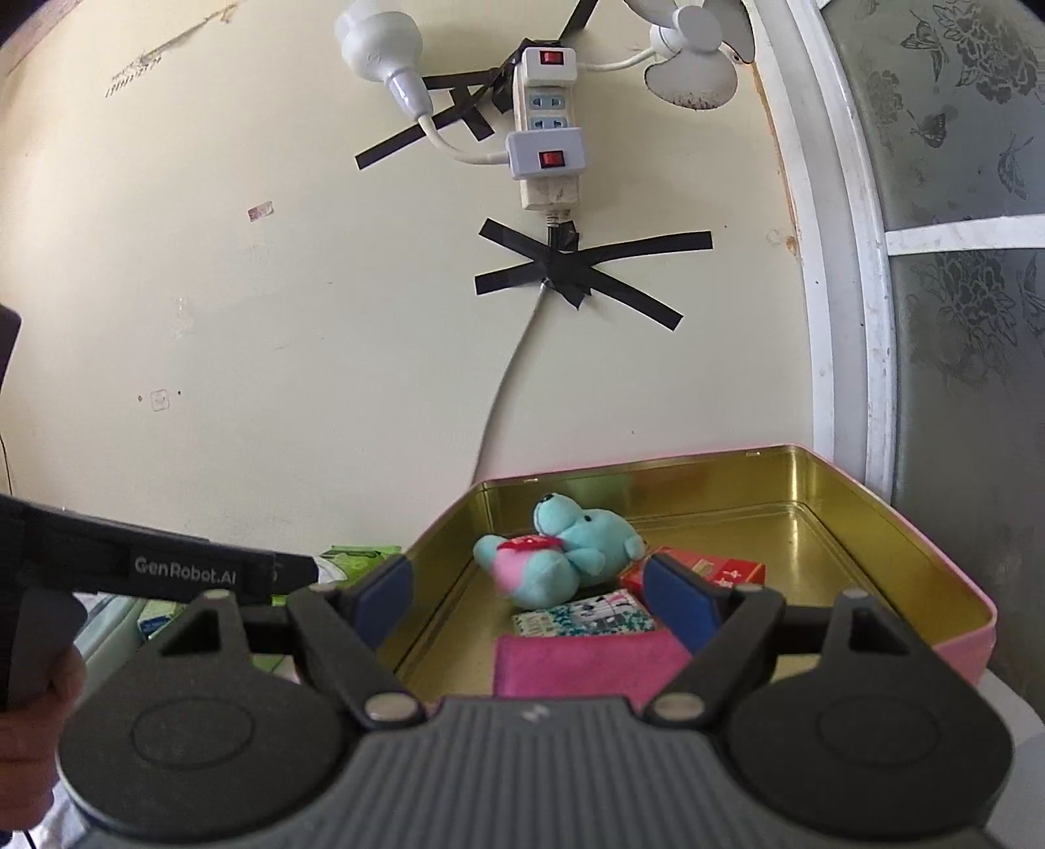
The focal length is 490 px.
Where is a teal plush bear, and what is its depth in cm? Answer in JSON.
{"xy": [575, 549], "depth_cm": 31.9}
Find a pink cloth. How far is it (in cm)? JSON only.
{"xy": [614, 664], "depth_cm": 19.5}
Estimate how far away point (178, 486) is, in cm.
48.8
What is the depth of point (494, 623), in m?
0.325
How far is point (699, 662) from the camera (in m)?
0.067
